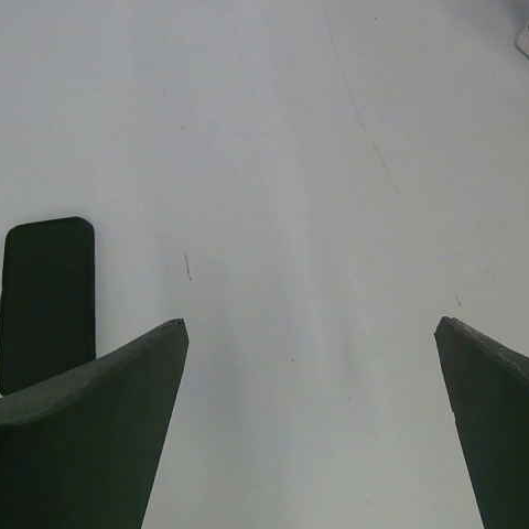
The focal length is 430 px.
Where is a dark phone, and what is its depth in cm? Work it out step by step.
Location: (46, 305)
Opposite edges: (0, 306), (94, 306)
Span in pixels = 94 - 0 = 94 px
Physical span ~ 7.9 cm
Depth = focal length * physical span / span in pixels = 430 * 7.9 / 94 = 36.1 cm
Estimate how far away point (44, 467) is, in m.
0.072
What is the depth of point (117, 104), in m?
0.436
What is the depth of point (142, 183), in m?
0.410
